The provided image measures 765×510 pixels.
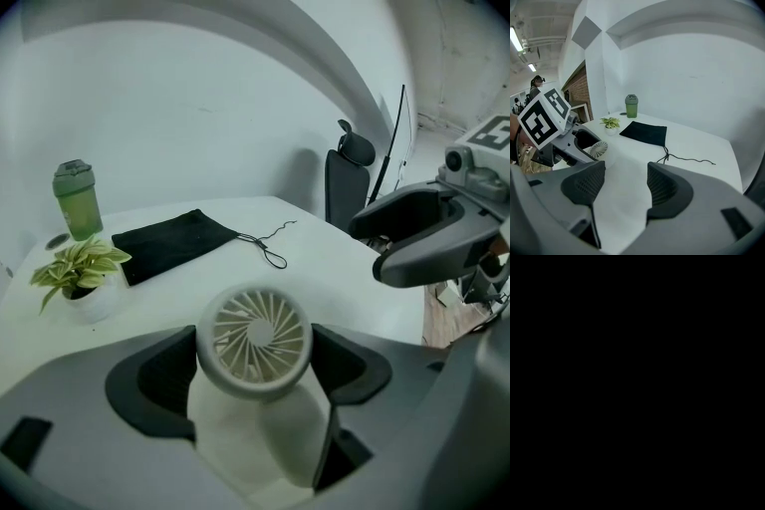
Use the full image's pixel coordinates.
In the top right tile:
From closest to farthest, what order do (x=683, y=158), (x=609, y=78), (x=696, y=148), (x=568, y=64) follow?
(x=683, y=158)
(x=696, y=148)
(x=609, y=78)
(x=568, y=64)

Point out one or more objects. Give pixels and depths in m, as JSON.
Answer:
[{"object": "fan", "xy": [599, 148], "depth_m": 0.179}]

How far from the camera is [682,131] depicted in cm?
38.8

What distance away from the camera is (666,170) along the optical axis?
69mm

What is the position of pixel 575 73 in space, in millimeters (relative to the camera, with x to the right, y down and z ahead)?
(-1323, -1183, 1131)

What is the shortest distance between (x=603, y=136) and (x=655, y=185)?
0.317 meters

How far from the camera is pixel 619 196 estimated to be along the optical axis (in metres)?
0.140

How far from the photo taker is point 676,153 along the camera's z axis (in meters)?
0.260

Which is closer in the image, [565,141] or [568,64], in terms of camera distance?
[565,141]

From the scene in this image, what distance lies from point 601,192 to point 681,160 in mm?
245

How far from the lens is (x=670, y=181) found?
55 millimetres

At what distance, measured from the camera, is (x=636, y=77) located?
560mm

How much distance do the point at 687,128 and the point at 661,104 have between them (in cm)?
24.0

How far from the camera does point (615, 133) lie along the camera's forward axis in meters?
0.341

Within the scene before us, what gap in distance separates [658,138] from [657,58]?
516 mm

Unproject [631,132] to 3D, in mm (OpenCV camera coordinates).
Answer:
(-28, 22, 359)

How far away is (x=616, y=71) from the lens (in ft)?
1.875

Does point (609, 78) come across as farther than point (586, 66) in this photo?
No
